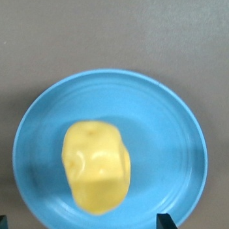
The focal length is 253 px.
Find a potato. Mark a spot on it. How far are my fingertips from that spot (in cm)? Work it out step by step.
Where the fingertips would meet: pixel (82, 221), depth ≈ 16.4 cm
Potato: pixel (96, 166), depth ≈ 23.7 cm
Forward = object depth − fingertip depth = 23.7 − 16.4 = 7.3 cm
Right of the fingertips ≈ 0.8 cm
Down from the fingertips ≈ -2.6 cm
Total distance = √(forward² + right² + down²) = √(7.3² + 0.8² + (-2.6)²) = 7.8 cm
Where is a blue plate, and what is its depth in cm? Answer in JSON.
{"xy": [170, 141], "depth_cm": 26.5}
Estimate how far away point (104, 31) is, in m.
0.25
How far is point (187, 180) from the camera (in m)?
0.27
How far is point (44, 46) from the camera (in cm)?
26.1
